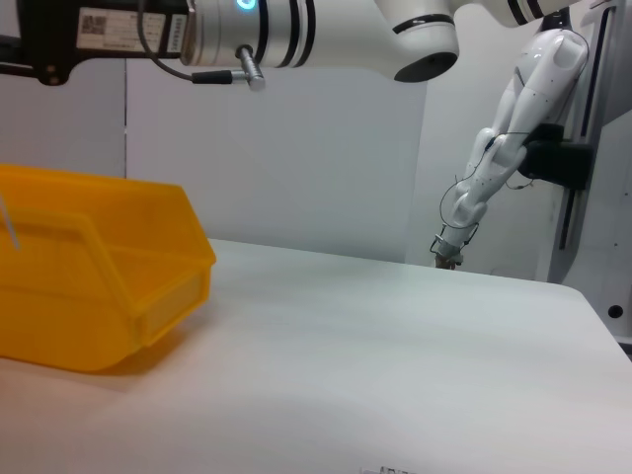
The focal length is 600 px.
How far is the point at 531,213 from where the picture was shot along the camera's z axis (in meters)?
2.295

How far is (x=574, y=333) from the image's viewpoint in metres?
0.586

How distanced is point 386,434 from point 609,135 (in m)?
1.661

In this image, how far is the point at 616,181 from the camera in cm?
178.7

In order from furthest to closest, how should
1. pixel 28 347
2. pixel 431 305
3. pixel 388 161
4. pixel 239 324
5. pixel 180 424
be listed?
pixel 388 161 > pixel 431 305 > pixel 239 324 > pixel 28 347 > pixel 180 424

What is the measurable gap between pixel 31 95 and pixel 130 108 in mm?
204

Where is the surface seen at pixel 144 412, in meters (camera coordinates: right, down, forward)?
(-0.107, 0.113, 0.395)

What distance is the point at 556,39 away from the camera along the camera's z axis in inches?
67.37

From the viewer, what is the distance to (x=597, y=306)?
6.187 ft

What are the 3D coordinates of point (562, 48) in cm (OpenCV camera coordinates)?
(70.5, -53.0, 169.3)

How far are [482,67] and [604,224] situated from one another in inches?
31.82

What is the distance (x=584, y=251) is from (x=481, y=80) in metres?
0.813

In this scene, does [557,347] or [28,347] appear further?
[557,347]

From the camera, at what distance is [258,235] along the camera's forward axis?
0.843 m

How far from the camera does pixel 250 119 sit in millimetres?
809

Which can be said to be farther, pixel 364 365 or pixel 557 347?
pixel 557 347

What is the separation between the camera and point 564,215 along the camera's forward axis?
190.4 cm

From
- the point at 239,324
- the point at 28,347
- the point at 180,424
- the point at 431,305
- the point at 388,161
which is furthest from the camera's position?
the point at 388,161

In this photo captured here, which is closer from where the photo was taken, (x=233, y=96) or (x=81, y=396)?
(x=81, y=396)

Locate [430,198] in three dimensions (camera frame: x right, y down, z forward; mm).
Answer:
(487, -162, 2428)

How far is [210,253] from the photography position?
52.7 centimetres

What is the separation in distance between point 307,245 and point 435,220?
1.696 meters

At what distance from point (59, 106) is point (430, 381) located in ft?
1.662
